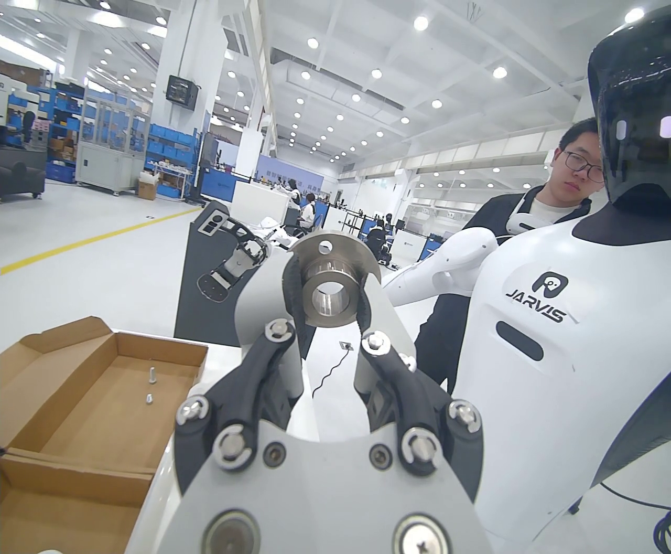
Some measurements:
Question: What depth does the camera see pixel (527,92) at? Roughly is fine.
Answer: 5.0 meters

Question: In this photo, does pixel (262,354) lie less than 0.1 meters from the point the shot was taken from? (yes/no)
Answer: yes

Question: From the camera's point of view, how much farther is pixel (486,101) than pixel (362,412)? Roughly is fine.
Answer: 4.2 meters

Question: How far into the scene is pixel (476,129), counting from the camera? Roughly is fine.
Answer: 6.7 meters

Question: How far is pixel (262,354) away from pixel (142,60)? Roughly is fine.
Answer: 8.4 meters

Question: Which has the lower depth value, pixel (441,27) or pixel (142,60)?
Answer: pixel (441,27)

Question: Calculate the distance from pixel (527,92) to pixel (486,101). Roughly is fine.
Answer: 1.0 meters

